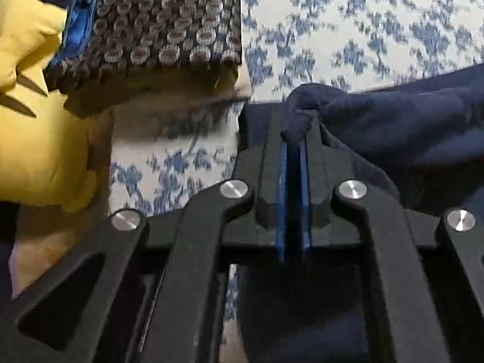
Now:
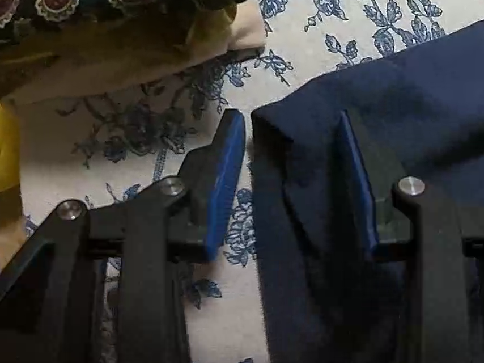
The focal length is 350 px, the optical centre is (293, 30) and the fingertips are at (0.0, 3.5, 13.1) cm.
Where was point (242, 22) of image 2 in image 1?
[240, 83]
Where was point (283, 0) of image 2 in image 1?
[262, 79]
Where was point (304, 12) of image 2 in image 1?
[272, 84]
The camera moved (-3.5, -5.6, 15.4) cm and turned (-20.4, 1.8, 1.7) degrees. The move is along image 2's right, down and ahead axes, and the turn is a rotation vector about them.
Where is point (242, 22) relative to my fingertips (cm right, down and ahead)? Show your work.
Match in image 1: (240, 83)
Lens distortion: small
With the camera's turn undone = (240, 83) rotated by (20.4, -1.8, -1.7) degrees = (228, -41)
Parallax in y = -41 - 22 = -63 px
Pixels from centre = -41 - 30 = -71 px
Depth = (focal length * move down - pixels from centre * move ahead) / parallax = (350 * (-5.6) - (-71) * 15.4) / (-63) = (-1960 - (-1093.4)) / (-63) = -866.6 / (-63) = 13.8 cm
Right of the camera = (x - centre x) * depth / focal length = (242 - 293) * 13.8 / 350 = -2.0 cm
Down from the camera = (y - centre y) * depth / focal length = (22 - 30) * 13.8 / 350 = -0.3 cm
From the fingertips = (right, down, depth) - fingertips = (-2.0, -0.3, 13.8) - (0.0, 3.5, 13.1) = (-2.0, -3.8, 0.7) cm
Would closing now pinch that exact spot? no
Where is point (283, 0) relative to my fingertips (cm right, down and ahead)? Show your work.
Match in image 1: (262, 79)
Lens distortion: small
With the camera's turn undone = (262, 79) rotated by (20.4, -1.8, -1.7) degrees = (250, -46)
Parallax in y = -46 - 0 = -46 px
Pixels from centre = -46 - 30 = -76 px
Depth = (focal length * move down - pixels from centre * move ahead) / parallax = (350 * (-5.6) - (-76) * 15.4) / (-46) = (-1960 - (-1170.4)) / (-46) = -789.6 / (-46) = 17.2 cm
Right of the camera = (x - centre x) * depth / focal length = (283 - 293) * 17.2 / 350 = -0.5 cm
Down from the camera = (y - centre y) * depth / focal length = (0 - 30) * 17.2 / 350 = -1.5 cm
From the fingertips = (right, down, depth) - fingertips = (-0.5, -1.5, 17.2) - (0.0, 3.5, 13.1) = (-0.5, -5.0, 4.1) cm
Would closing now pinch that exact spot? no
